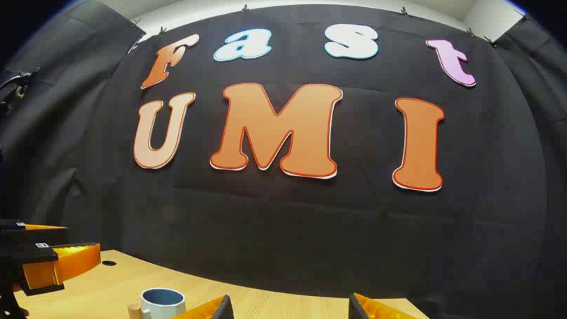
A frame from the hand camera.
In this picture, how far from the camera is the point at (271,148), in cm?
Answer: I'd estimate 61 cm.
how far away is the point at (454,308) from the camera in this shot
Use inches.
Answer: Close to 16 in.
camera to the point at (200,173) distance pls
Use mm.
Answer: 638 mm from the camera.
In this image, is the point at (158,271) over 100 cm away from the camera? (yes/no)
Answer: no
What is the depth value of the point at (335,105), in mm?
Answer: 617 mm or so.
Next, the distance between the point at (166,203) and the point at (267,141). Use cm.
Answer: 39 cm or so.
